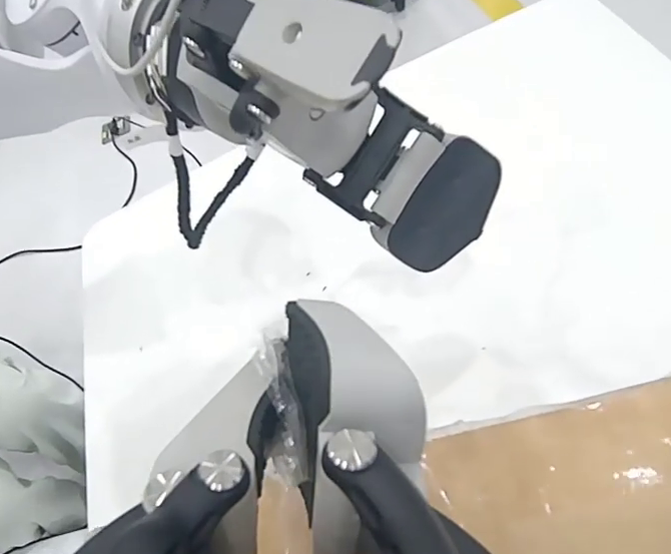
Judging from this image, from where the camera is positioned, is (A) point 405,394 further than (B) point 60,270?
No

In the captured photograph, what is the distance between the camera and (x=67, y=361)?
1.212m

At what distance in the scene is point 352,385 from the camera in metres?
0.093

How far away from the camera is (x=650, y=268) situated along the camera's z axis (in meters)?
0.339

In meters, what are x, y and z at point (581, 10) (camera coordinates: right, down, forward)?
(0.238, -0.259, 0.495)

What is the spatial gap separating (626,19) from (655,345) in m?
1.437

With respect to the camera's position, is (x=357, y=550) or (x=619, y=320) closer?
(x=357, y=550)

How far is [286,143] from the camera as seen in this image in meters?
0.191

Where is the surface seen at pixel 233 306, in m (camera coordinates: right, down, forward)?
(-0.095, 0.026, 0.430)

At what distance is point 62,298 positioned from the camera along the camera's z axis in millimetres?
1348

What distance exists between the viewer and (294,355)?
0.112m

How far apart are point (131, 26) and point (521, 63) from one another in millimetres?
387

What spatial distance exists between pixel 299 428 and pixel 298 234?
35.7cm

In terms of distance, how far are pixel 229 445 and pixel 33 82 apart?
247 millimetres

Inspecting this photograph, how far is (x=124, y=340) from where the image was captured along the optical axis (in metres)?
0.448

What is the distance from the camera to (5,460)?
652mm

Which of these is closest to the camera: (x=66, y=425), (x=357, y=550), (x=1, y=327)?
(x=357, y=550)

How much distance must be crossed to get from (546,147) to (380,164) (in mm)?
265

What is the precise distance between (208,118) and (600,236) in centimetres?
29.5

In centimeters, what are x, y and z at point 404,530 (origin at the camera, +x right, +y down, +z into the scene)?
(1.0, 3.8, 6.9)

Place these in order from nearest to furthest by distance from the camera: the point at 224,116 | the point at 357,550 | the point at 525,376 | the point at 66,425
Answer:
the point at 357,550 → the point at 224,116 → the point at 525,376 → the point at 66,425

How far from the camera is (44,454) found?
674 millimetres

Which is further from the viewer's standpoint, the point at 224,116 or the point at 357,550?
the point at 224,116
